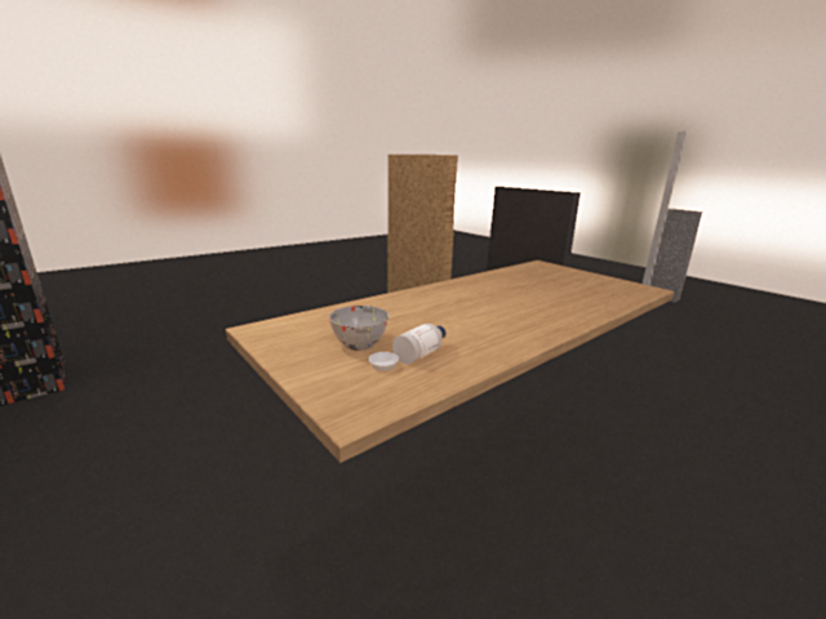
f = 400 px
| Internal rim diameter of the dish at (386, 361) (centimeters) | 5.6 |
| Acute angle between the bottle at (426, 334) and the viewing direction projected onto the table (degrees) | 39 |
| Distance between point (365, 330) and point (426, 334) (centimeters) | 12.2 |
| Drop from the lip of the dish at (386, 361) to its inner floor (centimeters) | 1.3 |
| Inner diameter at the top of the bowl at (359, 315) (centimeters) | 12.3 |
